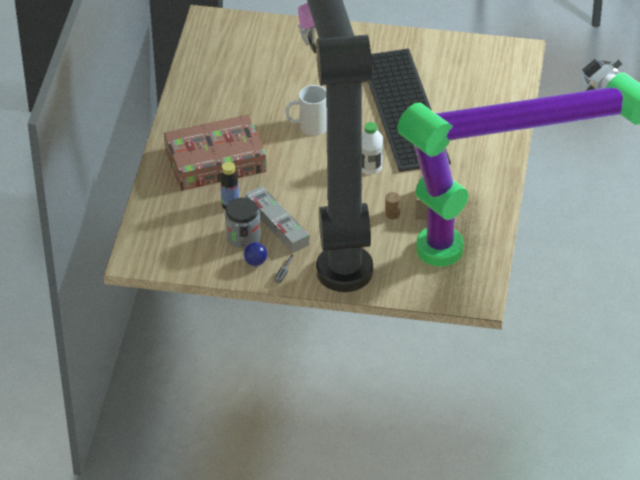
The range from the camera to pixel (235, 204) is 557cm.
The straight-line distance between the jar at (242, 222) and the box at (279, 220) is 12cm.
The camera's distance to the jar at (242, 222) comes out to 554cm.
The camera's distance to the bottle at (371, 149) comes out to 572cm.
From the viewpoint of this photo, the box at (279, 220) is 562cm away.
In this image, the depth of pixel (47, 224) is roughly 544cm.
